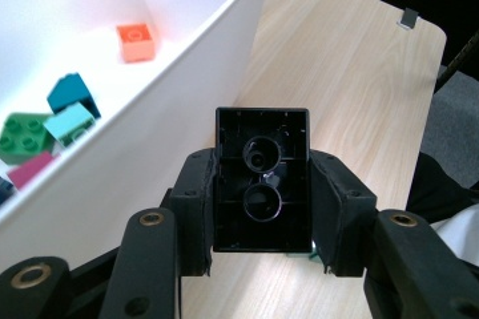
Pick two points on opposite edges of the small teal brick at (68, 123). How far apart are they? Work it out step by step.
Actual size ≈ 3.1 cm
Endpoints: (54, 136), (85, 109)
Size in the image = √((85 − 54)² + (136 − 109)²) = 41 px
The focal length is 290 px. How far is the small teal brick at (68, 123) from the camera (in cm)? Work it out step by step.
Distance from the camera = focal length × actual size / size in the image = 290 × 3.1 / 41 = 21.9 cm
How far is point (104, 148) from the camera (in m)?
0.107
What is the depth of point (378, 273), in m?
0.061
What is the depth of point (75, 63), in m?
0.285
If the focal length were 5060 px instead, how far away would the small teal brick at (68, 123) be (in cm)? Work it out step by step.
Distance from the camera = focal length × actual size / size in the image = 5060 × 3.1 / 41 = 382.6 cm
